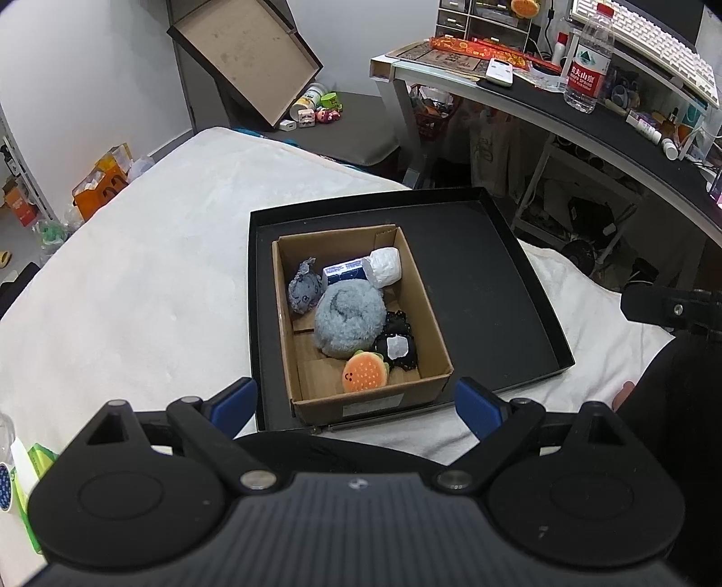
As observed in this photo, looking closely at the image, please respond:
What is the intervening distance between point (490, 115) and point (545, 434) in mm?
836

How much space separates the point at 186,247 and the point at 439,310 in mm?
422

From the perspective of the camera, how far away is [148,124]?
4.132 ft

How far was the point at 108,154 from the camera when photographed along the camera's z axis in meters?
1.12

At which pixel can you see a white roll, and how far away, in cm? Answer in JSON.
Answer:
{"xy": [384, 267], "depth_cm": 38.9}

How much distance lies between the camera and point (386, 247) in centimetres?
42.3

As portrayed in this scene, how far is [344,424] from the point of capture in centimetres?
35.2

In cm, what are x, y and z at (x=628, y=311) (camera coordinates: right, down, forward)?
(15.5, 0.6, 14.3)

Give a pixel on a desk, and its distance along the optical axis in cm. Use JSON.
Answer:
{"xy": [587, 118], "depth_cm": 40.1}

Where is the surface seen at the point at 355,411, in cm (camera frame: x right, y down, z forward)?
(0.0, 11.0, 32.4)

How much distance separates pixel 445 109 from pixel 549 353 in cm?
67.7

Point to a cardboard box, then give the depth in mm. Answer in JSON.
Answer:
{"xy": [312, 407], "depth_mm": 297}

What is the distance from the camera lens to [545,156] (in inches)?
25.47

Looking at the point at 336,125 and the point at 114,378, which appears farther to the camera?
the point at 336,125

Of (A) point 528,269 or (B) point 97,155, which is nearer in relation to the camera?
(A) point 528,269

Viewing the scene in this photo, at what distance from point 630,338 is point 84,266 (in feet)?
3.29

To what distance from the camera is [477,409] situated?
0.367 ft

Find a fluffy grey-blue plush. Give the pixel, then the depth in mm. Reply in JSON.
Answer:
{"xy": [350, 319], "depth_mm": 368}

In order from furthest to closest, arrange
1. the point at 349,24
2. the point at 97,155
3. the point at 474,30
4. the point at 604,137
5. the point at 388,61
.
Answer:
the point at 97,155 → the point at 349,24 → the point at 474,30 → the point at 388,61 → the point at 604,137

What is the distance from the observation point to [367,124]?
2.665ft

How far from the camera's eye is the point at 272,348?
0.41 meters

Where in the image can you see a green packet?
(43, 458)

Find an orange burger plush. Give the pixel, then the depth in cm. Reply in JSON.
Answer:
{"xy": [364, 373], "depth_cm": 35.0}
